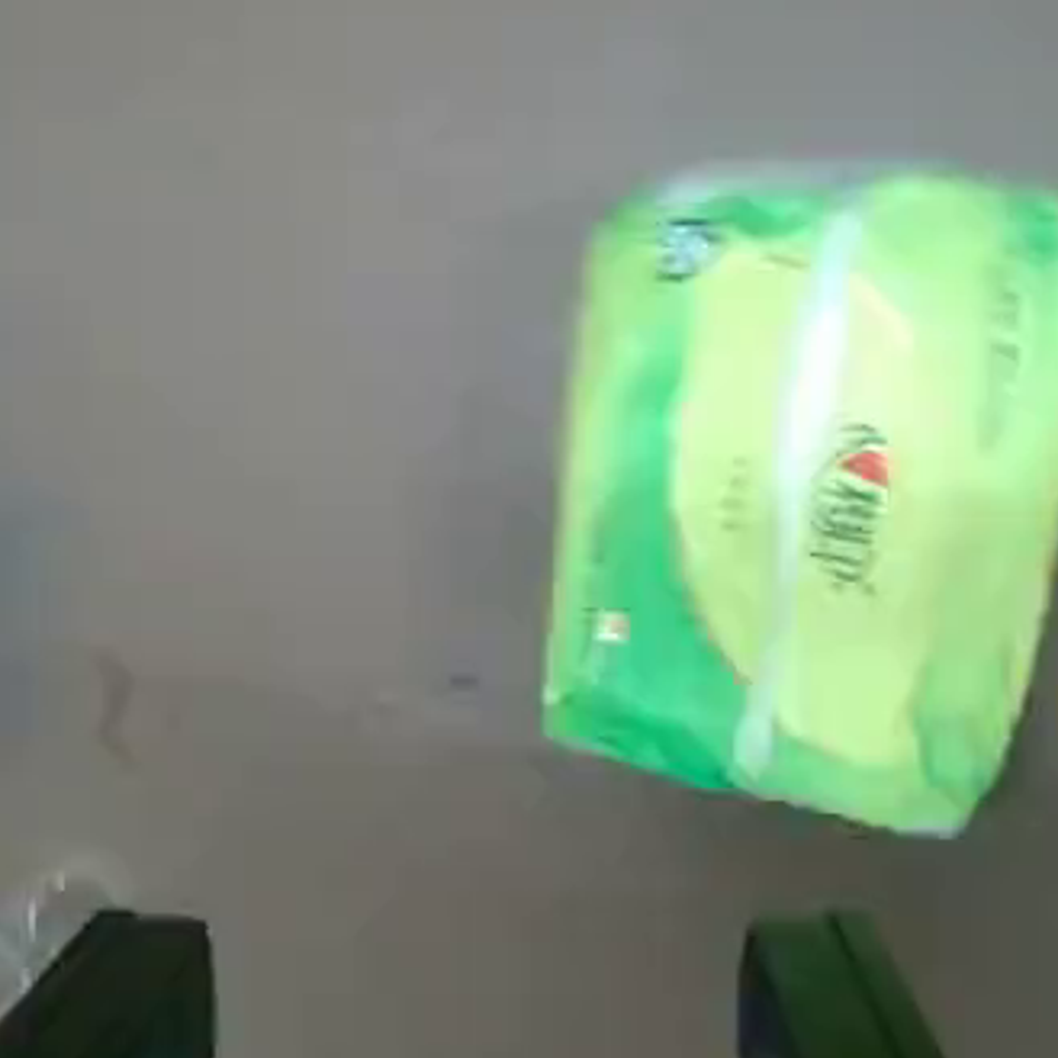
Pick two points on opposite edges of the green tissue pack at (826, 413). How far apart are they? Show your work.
Physical size ≈ 12.9 cm
Edge pixels: (772, 796), (860, 178)
Size in pixels = √((860 − 772)² + (796 − 178)²) = 624 px
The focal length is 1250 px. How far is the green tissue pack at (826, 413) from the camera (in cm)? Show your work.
Depth = focal length × physical size ÷ size in pixels = 1250 × 12.9 ÷ 624 = 25.8 cm
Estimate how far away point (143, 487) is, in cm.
35.7
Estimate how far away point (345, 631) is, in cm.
34.6
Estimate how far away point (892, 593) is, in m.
0.25
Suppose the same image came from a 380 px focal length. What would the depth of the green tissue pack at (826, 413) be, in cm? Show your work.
Depth = focal length × physical size ÷ size in pixels = 380 × 12.9 ÷ 624 = 7.9 cm
